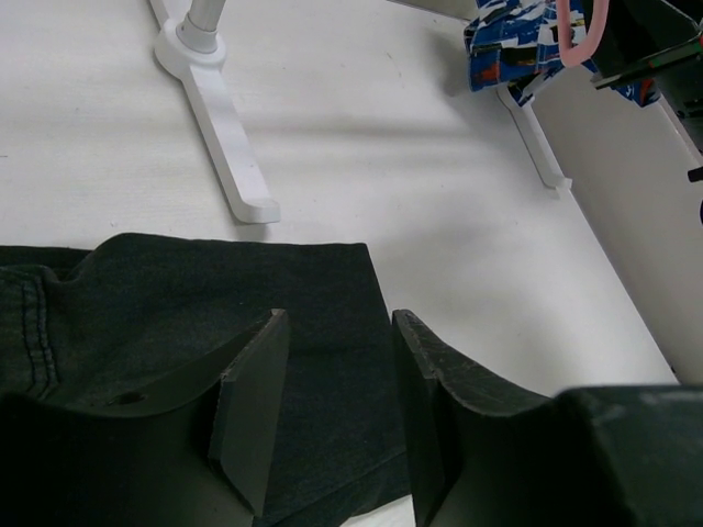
Q: Camera distance of pixel 627,121? No need to be exact.
A: Close to 26in.
Q: Distance of pixel 627,121 relative to pixel 145,328? No need to be exact.
A: 28in
Q: Estimate how far from the lens pixel 263,49 is. No need to be exact.
A: Somewhere near 18in.
Q: What's the range from the camera to pixel 555,145? No need to be exact.
A: I'd estimate 29in.
Q: Compare the depth of pixel 459,20 and pixel 533,429. Which is farther?
A: Pixel 459,20 is further.
